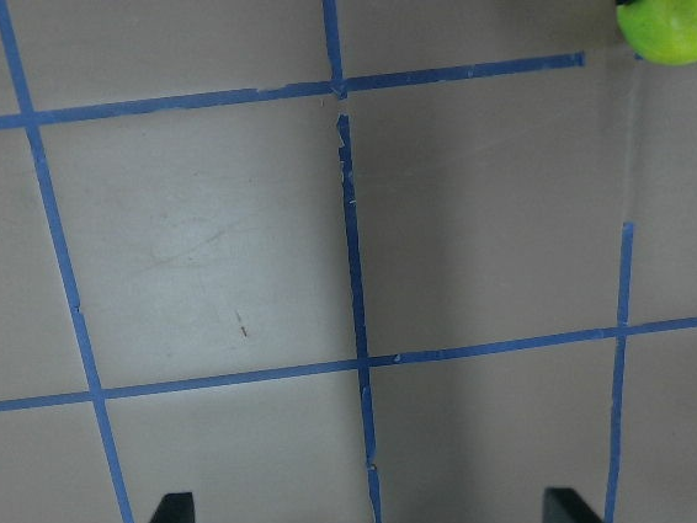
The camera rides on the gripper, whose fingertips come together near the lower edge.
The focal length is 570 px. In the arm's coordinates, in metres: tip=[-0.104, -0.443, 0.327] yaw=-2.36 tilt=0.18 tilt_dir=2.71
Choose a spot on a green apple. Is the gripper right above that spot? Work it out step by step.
Green apple: at (669, 31)
Going straight down, the gripper lands at: (312, 257)
Error right in the picture: about 0.242 m
Error up in the picture: about 0.160 m
Picture right, in the arm's axes = (cos(yaw), sin(yaw)) = (cos(-2.36), sin(-2.36)) = (-0.710, -0.704)
Picture up, in the arm's axes = (-sin(yaw), cos(yaw)) = (0.704, -0.710)
Move = error right * picture right + error up * picture up = 0.242 * (-0.710, -0.704) + 0.160 * (0.704, -0.710) = (-0.059, -0.284) m
New position = tip + move = (-0.104, -0.443) + (-0.059, -0.284) = (-0.163, -0.727) m
Distance to move = sqrt((-0.059)^2 + (-0.284)^2) = 0.290 m
Lined up (within 0.02 m)? 0.290 >= 0.02, so no
